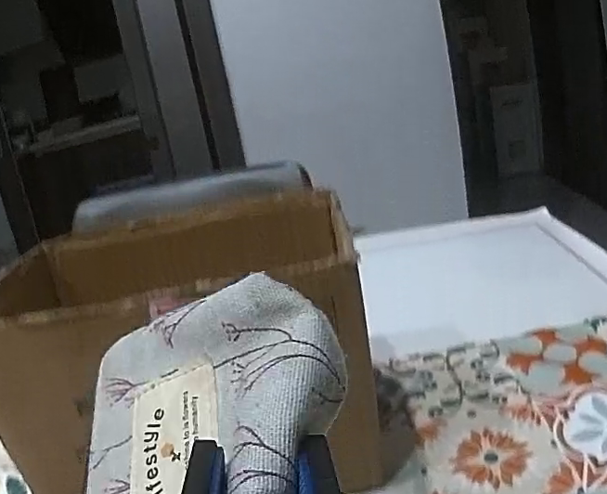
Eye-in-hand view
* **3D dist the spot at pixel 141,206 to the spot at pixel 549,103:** 3160 millimetres
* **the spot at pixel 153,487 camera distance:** 135 millimetres
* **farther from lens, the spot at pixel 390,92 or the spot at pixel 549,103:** the spot at pixel 549,103
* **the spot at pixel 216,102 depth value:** 1488 millimetres
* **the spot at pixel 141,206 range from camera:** 797 millimetres
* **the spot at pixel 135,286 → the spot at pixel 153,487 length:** 306 millimetres
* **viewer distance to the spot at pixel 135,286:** 425 millimetres
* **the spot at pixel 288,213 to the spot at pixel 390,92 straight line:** 1163 millimetres
